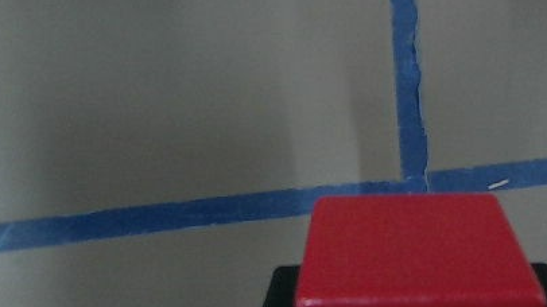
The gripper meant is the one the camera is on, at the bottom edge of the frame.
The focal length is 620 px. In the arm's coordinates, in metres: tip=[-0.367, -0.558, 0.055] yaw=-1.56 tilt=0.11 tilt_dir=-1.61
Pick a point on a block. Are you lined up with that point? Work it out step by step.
Block: at (416, 276)
Spot straight below the gripper: (409, 299)
Error right in the picture ≈ -0.002 m
Error up in the picture ≈ 0.017 m
Picture right, in the arm's axes = (cos(yaw), sin(yaw)) = (cos(-1.56), sin(-1.56)) = (0.011, -1.000)
Picture up, in the arm's axes = (-sin(yaw), cos(yaw)) = (1.000, 0.011)
Move = error right × picture right + error up × picture up = -0.002 × (0.011, -1.000) + 0.017 × (1.000, 0.011) = (0.017, 0.002) m
Goal = tip + move = (-0.367, -0.558) + (0.017, 0.002) = (-0.350, -0.556) m
Distance to move = √(0.017² + 0.002²) = 0.017 m
Lined up (within 0.02 m)? 0.017 < 0.02, so yes
